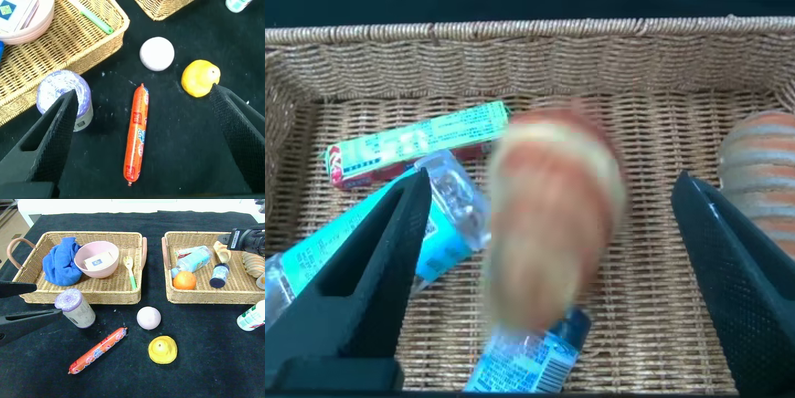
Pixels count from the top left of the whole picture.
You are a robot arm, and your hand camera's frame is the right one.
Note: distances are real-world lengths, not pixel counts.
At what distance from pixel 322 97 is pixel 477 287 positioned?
19.1cm

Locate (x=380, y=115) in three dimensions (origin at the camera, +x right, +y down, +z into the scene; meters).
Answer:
(-0.115, -0.064, 0.274)

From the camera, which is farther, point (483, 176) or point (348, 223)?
point (483, 176)

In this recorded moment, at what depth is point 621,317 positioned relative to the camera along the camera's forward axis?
22.7 cm

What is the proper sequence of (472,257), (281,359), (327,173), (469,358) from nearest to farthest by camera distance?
(281,359) < (469,358) < (472,257) < (327,173)

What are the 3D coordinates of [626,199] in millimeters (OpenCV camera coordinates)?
(67, 0, 251)

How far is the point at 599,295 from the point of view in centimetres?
23.2

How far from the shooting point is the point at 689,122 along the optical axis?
0.882ft

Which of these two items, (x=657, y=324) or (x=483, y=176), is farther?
(x=483, y=176)

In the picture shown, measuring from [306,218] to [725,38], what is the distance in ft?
1.009

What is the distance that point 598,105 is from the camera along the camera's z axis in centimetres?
27.4

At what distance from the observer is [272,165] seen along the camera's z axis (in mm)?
251

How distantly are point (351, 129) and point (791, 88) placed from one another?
1.077 feet

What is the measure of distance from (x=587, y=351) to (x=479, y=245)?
93mm

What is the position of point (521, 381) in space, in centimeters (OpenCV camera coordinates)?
(-0.4, 8.9, 17.3)

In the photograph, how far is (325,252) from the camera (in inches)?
7.13

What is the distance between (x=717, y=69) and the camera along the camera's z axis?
0.843ft

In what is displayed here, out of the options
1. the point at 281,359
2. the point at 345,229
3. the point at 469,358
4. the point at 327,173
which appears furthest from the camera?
the point at 327,173

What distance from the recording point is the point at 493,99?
27.7cm

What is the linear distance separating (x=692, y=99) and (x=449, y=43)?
184mm

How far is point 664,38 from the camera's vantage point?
23.1 cm

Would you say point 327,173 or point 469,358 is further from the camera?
point 327,173

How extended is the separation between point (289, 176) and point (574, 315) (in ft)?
0.740
